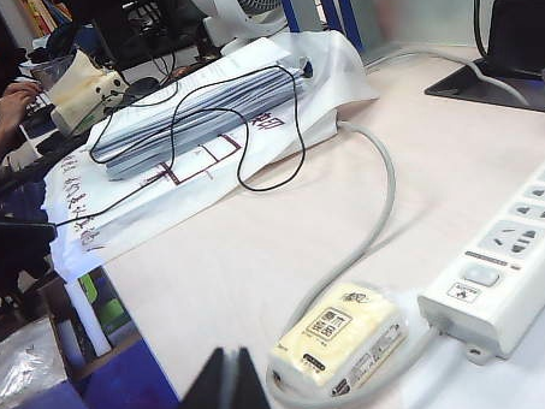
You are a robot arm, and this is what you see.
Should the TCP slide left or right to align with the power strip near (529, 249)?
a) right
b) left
a) right
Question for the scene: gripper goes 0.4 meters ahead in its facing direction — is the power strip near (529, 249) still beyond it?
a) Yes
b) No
b) No
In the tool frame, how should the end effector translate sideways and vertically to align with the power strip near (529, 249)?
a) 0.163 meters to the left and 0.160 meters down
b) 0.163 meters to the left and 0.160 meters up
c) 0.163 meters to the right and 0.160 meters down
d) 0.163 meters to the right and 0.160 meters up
c) 0.163 meters to the right and 0.160 meters down
